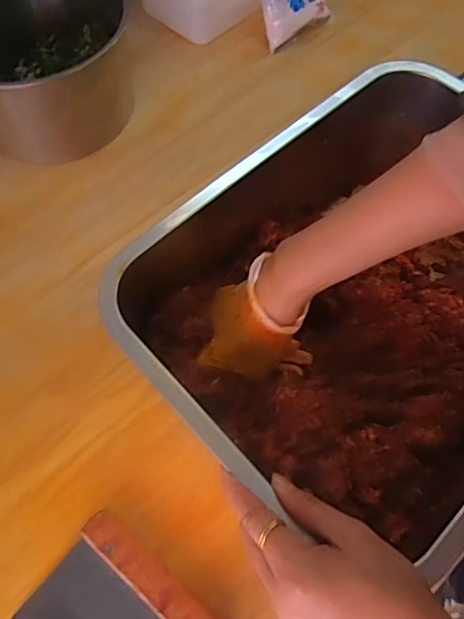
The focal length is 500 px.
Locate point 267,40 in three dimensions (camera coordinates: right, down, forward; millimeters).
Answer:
(55, -415, 750)

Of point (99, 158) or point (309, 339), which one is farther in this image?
point (99, 158)

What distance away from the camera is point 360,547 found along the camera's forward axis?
29.1 centimetres

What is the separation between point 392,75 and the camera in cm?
47.9

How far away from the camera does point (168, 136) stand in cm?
66.4

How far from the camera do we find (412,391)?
16.73 inches

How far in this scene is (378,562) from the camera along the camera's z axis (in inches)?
11.35

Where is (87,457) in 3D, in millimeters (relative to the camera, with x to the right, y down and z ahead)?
(-137, 139, 483)

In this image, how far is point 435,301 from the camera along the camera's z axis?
1.512ft

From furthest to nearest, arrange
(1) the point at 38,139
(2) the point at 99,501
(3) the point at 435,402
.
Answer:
(1) the point at 38,139, (2) the point at 99,501, (3) the point at 435,402

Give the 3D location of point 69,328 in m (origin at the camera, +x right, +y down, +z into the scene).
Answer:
(-0.174, 0.019, 0.532)

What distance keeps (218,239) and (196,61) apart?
379mm

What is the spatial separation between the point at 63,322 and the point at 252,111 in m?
0.390

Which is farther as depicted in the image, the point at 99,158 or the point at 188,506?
the point at 99,158

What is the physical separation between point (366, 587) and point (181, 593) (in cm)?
20.8

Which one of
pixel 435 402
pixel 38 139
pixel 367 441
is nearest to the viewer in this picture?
pixel 367 441

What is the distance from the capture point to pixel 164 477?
480 mm

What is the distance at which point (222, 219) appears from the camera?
0.488 meters

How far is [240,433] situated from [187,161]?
37.6cm

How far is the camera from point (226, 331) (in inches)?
16.84

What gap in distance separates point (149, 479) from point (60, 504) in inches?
3.21

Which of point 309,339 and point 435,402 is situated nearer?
point 435,402

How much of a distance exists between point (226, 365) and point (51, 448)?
0.193 metres
